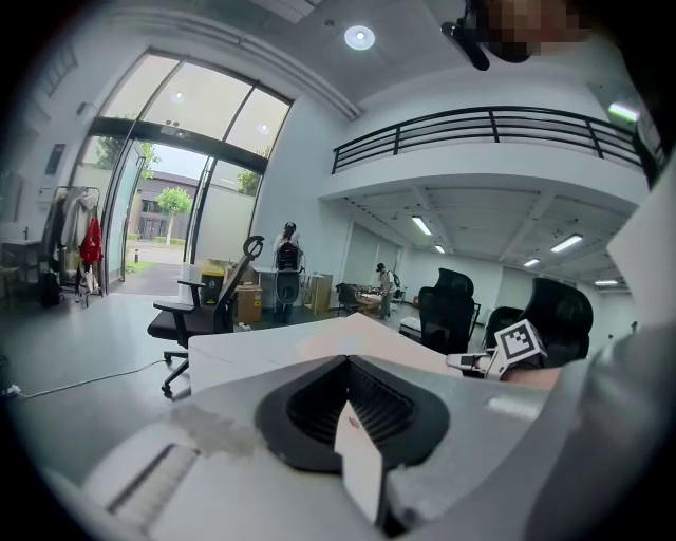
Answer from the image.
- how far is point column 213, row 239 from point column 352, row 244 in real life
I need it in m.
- The 3D distance between point column 352, row 244 and point column 213, row 239 comes to 3.01 meters.
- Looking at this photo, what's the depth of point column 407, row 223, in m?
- In camera coordinates, point column 407, row 223 has a depth of 4.01 meters.
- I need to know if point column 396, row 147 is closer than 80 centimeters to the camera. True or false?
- False
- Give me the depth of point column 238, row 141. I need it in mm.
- The distance between the lens and point column 238, row 141 is 1949 millimeters.
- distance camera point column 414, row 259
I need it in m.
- Point column 414, row 259 appears at a camera distance of 5.20 meters.
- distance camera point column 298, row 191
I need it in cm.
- The range from the camera to point column 298, row 191 is 275 centimeters.
